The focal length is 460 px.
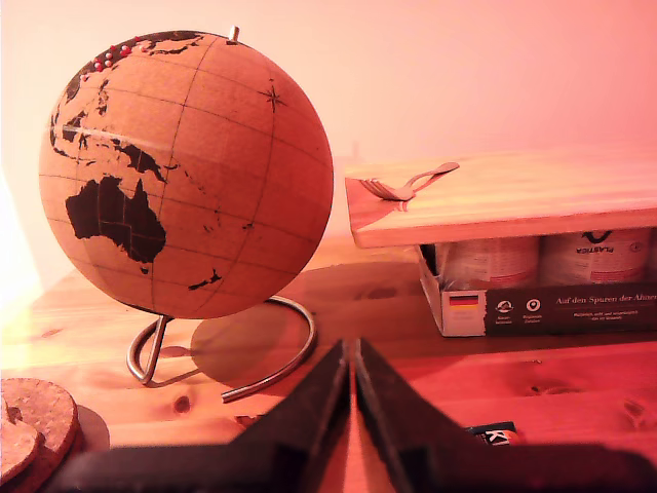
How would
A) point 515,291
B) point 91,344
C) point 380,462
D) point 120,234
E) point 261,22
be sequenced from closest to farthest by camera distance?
point 380,462 → point 120,234 → point 515,291 → point 91,344 → point 261,22

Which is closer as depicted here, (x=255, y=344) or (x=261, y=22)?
(x=255, y=344)

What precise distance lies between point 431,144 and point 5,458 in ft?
2.207

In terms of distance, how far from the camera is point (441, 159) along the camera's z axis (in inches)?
25.46

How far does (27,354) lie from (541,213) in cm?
56.3

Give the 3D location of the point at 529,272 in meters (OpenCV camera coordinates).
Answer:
(0.181, 0.016, 0.447)

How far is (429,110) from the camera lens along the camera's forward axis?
0.748 meters

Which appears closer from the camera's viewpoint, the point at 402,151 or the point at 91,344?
the point at 91,344

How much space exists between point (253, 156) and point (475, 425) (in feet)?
0.880

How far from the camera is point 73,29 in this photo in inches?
28.43

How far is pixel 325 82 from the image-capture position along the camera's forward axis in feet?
2.433

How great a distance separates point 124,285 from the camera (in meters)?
0.369

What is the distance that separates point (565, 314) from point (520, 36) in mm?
462

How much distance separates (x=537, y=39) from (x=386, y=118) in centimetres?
24.9

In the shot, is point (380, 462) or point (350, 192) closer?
point (380, 462)

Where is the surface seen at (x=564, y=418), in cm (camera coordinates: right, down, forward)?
(17.2, 12.5, 35.9)

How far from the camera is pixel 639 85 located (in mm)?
718

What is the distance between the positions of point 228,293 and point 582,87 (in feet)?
2.125

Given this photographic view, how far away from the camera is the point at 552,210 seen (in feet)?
1.257

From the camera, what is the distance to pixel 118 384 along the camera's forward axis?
0.460 meters

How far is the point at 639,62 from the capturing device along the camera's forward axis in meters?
0.706

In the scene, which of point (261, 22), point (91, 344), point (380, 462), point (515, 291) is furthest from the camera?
point (261, 22)

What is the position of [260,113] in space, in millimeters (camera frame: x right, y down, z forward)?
(-62, -111, 361)
